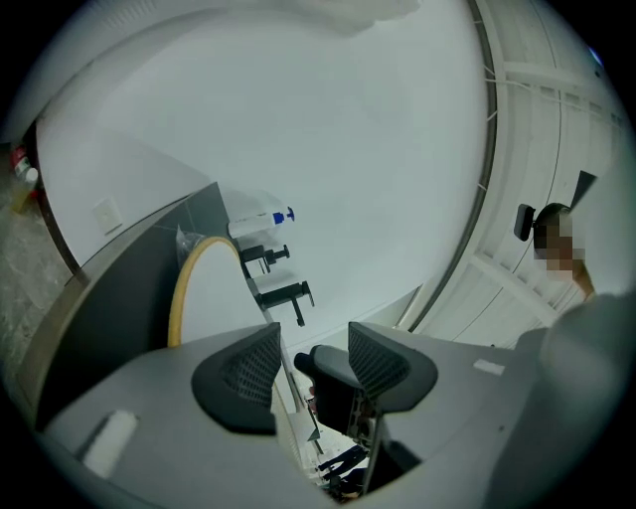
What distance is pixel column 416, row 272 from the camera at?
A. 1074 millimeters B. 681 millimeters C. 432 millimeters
A. 1074 millimeters
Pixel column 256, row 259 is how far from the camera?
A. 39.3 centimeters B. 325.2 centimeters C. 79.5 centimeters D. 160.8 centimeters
A. 39.3 centimeters
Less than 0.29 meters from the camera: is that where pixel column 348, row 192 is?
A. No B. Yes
A. No
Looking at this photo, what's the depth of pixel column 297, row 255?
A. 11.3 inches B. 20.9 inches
B. 20.9 inches
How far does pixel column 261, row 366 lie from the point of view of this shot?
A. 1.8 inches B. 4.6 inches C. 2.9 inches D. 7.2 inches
C. 2.9 inches
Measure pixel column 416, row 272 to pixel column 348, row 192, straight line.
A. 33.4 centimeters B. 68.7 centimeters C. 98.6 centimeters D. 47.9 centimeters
C. 98.6 centimeters
